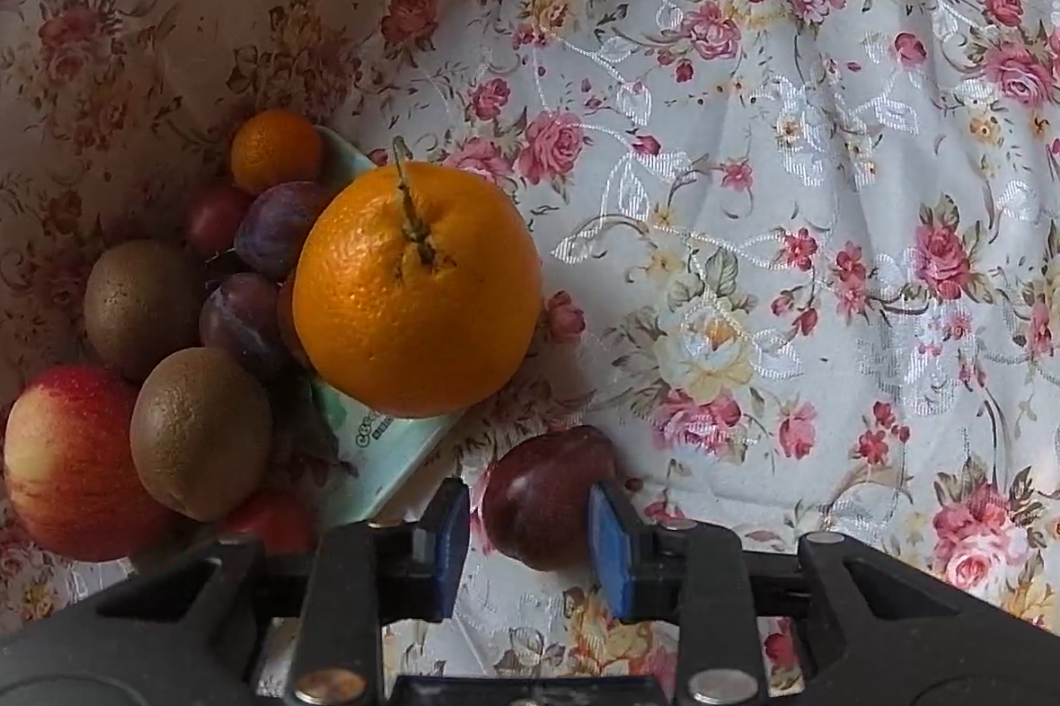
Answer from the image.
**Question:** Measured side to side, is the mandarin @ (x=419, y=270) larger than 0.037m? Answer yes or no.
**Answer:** yes

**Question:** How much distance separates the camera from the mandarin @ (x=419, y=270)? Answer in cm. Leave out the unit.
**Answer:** 14.3

